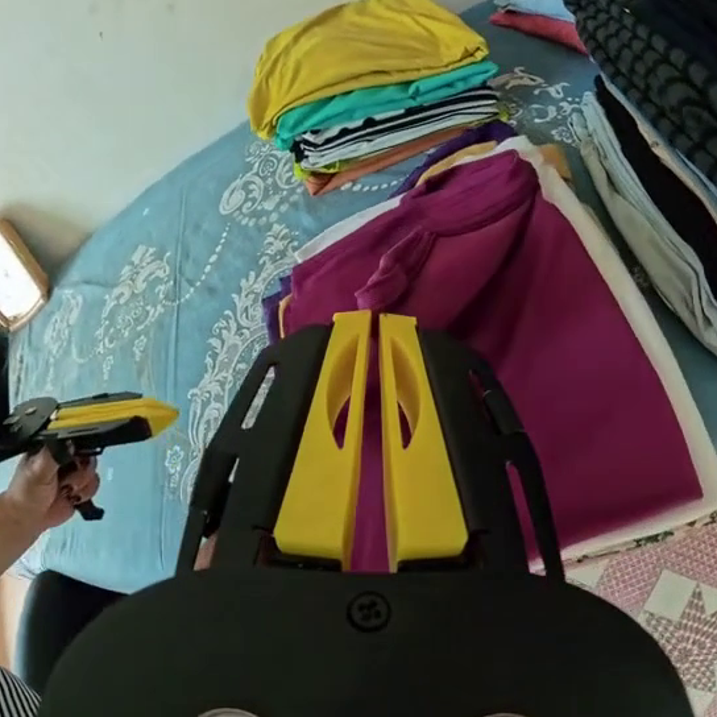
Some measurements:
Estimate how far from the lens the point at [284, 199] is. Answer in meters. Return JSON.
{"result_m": 0.636}
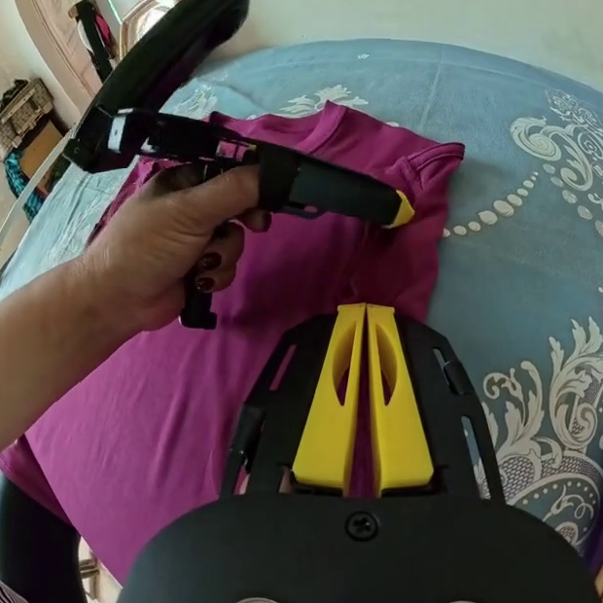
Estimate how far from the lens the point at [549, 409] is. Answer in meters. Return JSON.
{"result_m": 0.150}
